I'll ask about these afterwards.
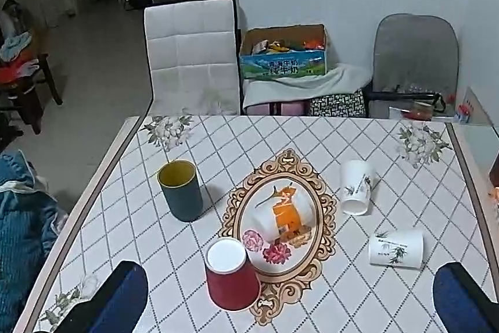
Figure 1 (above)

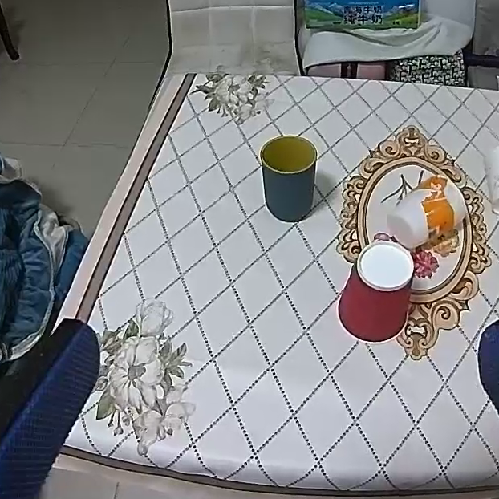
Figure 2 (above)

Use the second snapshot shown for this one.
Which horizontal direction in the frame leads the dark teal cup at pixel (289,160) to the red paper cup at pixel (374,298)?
right

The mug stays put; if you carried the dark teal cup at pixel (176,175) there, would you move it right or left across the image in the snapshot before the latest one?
right

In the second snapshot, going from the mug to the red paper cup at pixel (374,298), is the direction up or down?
down

